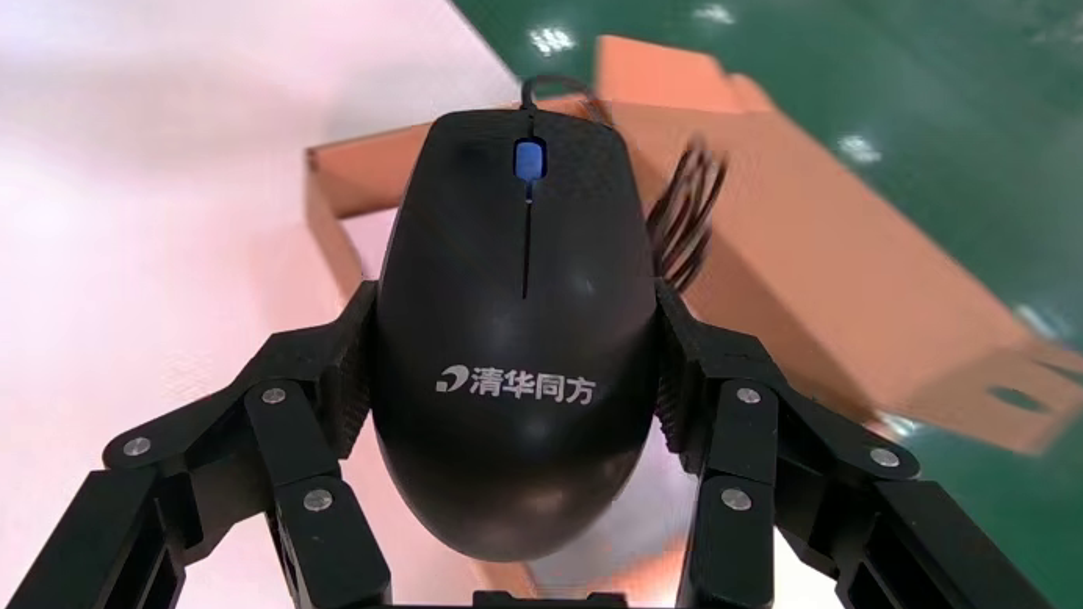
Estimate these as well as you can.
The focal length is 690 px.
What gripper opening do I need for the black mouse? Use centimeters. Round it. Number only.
6
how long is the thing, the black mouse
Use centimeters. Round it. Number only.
9
